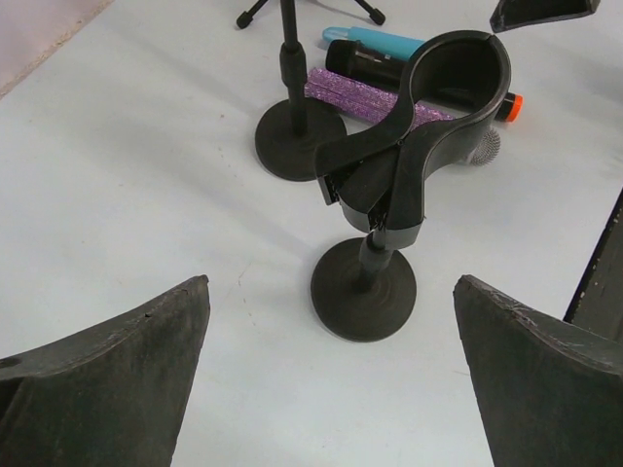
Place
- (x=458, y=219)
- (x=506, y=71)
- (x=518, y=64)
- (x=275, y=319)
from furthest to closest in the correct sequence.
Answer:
1. (x=518, y=64)
2. (x=458, y=219)
3. (x=275, y=319)
4. (x=506, y=71)

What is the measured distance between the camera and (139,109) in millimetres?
532

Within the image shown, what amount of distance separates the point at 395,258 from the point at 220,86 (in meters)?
0.31

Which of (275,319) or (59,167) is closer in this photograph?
(275,319)

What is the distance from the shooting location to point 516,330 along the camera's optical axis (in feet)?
0.31

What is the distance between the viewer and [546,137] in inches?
19.61

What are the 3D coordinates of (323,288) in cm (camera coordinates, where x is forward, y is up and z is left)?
(43.2, -5.7, -1.3)

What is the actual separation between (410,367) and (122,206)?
361mm

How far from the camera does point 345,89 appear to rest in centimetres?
49.2

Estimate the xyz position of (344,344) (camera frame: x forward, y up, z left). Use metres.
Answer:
(0.423, -0.113, -0.034)

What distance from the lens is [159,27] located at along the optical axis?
0.58 m

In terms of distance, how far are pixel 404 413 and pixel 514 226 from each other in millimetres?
237

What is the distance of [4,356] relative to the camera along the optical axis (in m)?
0.43

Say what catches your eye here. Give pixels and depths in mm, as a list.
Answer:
- black clip stand (425,126): 169 mm

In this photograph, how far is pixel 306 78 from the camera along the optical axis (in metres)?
0.40

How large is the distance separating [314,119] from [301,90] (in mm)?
86

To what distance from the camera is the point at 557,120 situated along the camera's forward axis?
506 millimetres
